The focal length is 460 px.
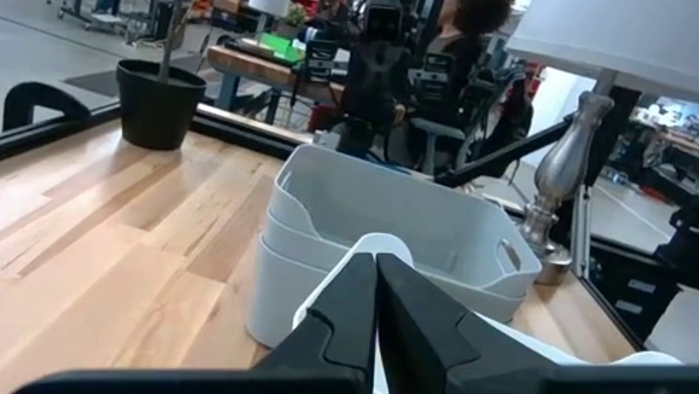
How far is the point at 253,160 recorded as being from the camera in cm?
72.2

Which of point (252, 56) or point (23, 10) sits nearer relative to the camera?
point (252, 56)

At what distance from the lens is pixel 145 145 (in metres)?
0.627

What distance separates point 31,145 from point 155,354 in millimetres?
357

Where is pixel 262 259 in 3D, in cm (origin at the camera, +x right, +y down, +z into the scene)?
(-6.3, 4.5, 32.9)

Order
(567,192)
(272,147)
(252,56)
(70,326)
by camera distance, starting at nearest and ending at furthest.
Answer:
(70,326) → (567,192) → (272,147) → (252,56)

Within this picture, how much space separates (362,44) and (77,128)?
1.341 feet

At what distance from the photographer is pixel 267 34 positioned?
6.974 feet

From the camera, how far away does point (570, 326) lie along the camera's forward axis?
0.536 meters

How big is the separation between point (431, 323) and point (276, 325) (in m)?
0.291

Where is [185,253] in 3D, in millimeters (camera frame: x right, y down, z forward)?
(-156, 54, 431)

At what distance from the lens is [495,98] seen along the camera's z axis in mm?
624

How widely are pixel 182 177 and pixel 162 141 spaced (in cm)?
8.3

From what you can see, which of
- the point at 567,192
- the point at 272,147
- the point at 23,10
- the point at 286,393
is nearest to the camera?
the point at 286,393

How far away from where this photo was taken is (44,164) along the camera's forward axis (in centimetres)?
49.8

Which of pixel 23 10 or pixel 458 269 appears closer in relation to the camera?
pixel 458 269

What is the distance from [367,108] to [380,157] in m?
0.086

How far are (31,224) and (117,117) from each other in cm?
34.1

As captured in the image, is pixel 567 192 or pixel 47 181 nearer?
pixel 47 181

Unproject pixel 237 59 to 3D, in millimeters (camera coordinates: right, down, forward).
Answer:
(-431, -530, 1754)

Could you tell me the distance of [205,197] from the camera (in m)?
0.554

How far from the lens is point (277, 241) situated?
0.317 meters

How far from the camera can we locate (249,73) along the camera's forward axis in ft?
5.811
